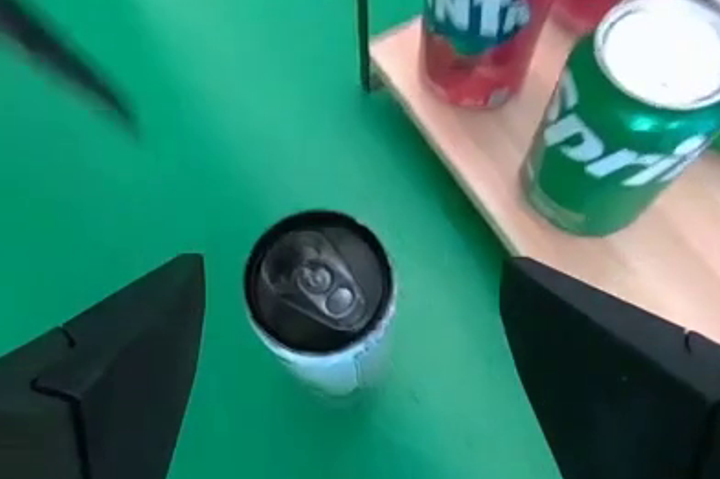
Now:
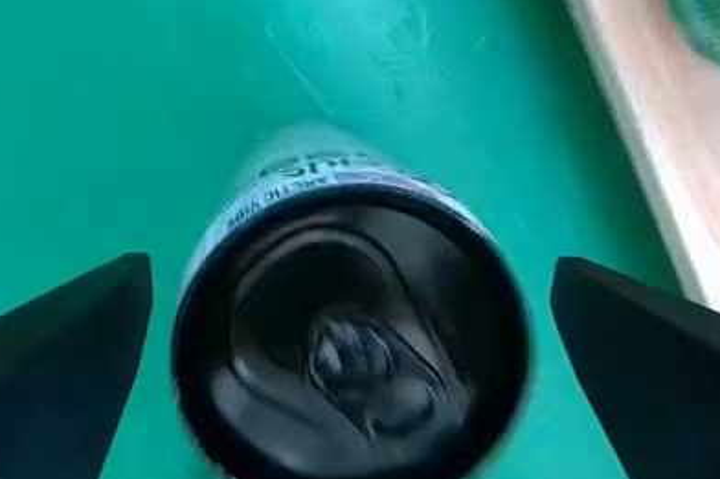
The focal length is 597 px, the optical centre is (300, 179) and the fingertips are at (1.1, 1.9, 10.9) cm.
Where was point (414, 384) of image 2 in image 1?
[344, 292]
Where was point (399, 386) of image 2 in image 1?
[338, 292]
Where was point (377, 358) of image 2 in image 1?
[332, 283]
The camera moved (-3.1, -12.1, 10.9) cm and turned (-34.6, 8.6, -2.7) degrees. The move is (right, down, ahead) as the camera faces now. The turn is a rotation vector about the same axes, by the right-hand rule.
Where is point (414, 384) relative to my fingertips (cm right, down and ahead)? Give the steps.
Match in image 1: (344, 292)
Lens distortion: small
With the camera's turn undone = (344, 292) rotated by (34.6, -8.6, 2.7) degrees = (255, -86)
Parallax in y = -86 - 384 = -470 px
Pixels from centre = -86 - 179 = -265 px
Depth = (focal length × move down - pixels from centre × move ahead) / parallax = (597 × (-12.1) - (-265) × 10.9) / (-470) = (-7223.7 - (-2888.5)) / (-470) = -4335.2 / (-470) = 9.2 cm
Right of the camera = (x - centre x) × depth / focal length = (414 - 300) × 9.2 / 597 = 1.8 cm
Down from the camera = (y - centre y) × depth / focal length = (384 - 179) × 9.2 / 597 = 3.2 cm
From the fingertips = (right, down, depth) - fingertips = (1.8, 3.2, 9.2) - (1.1, 1.9, 10.9) = (0.7, 1.3, -1.7) cm
If I closed now, would that point be between the fingertips? yes
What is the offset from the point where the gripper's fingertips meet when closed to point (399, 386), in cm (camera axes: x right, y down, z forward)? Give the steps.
Match in image 1: (338, 292)
Lens distortion: small
With the camera's turn undone = (338, 292) rotated by (34.6, -8.6, 2.7) degrees = (248, -87)
Parallax in y = -87 - 386 = -473 px
Pixels from centre = -87 - 179 = -266 px
Depth = (focal length × move down - pixels from centre × move ahead) / parallax = (597 × (-12.1) - (-266) × 10.9) / (-473) = (-7223.7 - (-2899.4)) / (-473) = -4324.3 / (-473) = 9.1 cm
Right of the camera = (x - centre x) × depth / focal length = (399 - 300) × 9.1 / 597 = 1.5 cm
Down from the camera = (y - centre y) × depth / focal length = (386 - 179) × 9.1 / 597 = 3.2 cm
From the fingertips = (right, down, depth) - fingertips = (1.5, 3.2, 9.1) - (1.1, 1.9, 10.9) = (0.4, 1.3, -1.8) cm
If I closed now, would that point be between the fingertips? yes
